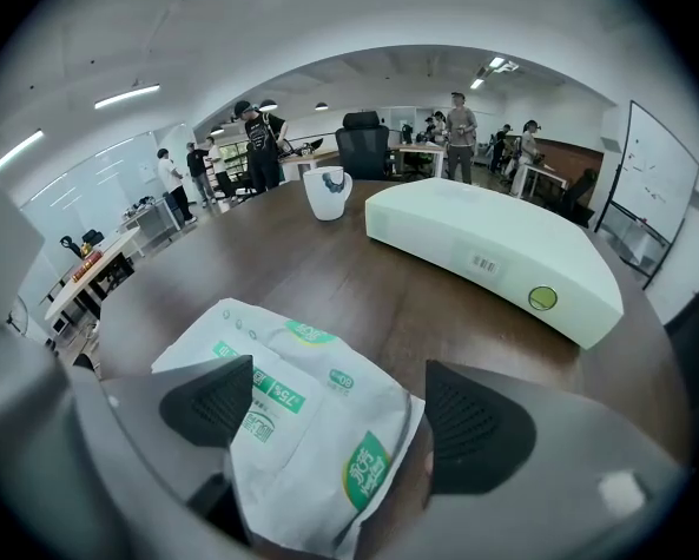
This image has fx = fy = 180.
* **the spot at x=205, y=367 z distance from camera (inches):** 2.2
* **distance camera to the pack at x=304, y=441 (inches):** 2.9
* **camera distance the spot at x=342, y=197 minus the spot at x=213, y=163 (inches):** -114.1
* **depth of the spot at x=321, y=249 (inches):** 10.6
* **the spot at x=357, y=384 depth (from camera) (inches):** 3.8
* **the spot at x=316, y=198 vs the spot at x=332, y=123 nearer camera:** spot at x=316, y=198
